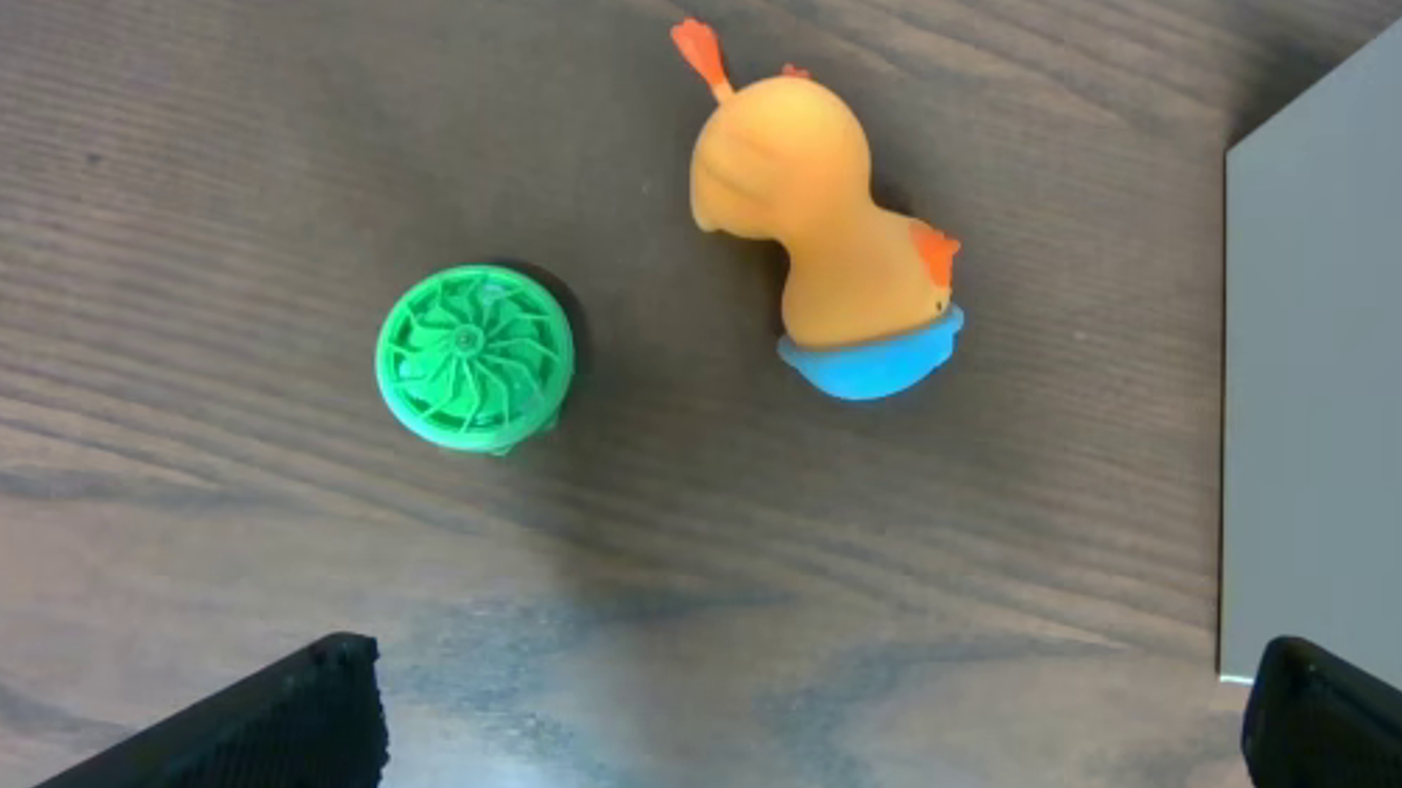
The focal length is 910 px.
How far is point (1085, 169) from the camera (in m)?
0.32
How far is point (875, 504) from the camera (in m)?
0.28
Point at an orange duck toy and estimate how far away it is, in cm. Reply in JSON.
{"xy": [780, 163], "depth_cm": 25.1}
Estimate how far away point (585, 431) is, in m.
0.27
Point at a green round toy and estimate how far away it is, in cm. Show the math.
Position in the image: (476, 333)
Edges: (375, 360), (573, 360)
Size in pixels = 573 − 375 = 198 px
Real size ≈ 5.2 cm
Depth = focal length × real size / size in pixels = 910 × 5.2 / 198 = 23.9 cm
